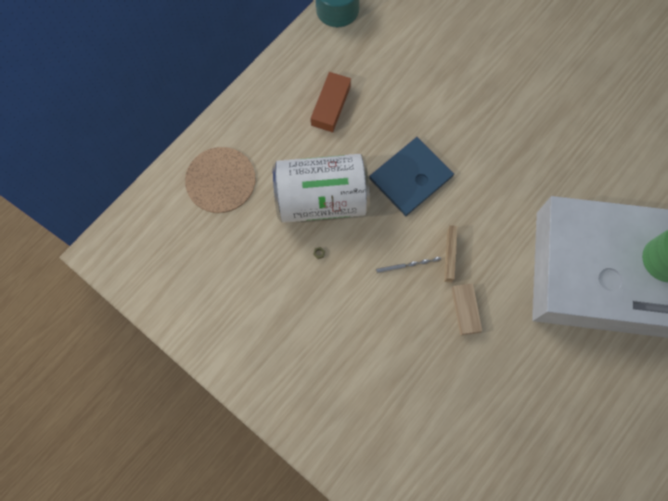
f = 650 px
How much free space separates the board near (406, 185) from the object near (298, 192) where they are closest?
roughly 0.7 cm
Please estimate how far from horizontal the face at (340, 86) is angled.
roughly 0°
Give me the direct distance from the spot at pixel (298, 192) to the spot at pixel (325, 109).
roughly 14.6 cm
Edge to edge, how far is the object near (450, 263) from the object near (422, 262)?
roughly 0.5 cm
